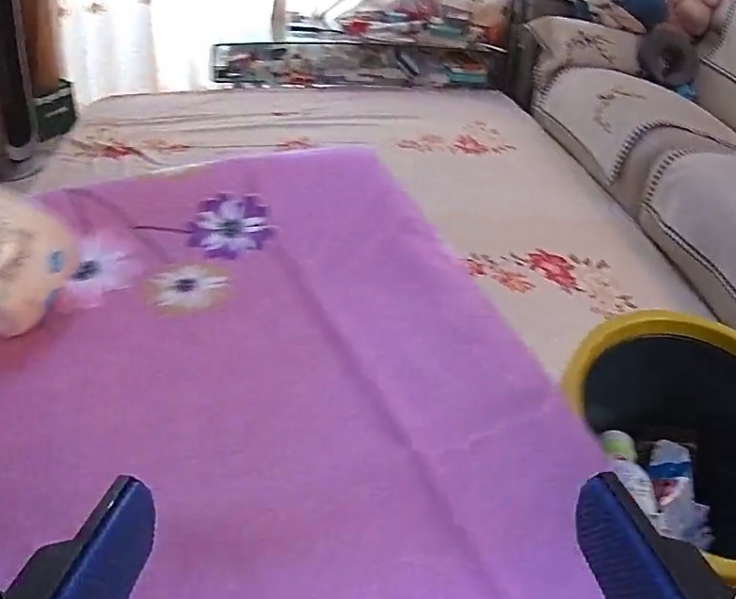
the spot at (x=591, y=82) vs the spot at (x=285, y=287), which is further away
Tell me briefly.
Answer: My answer is the spot at (x=591, y=82).
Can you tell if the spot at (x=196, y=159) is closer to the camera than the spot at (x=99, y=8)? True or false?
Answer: True
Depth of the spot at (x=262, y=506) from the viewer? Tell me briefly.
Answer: Roughly 0.22 meters.
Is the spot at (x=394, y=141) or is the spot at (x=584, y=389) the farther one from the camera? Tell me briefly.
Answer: The spot at (x=394, y=141) is the more distant one.
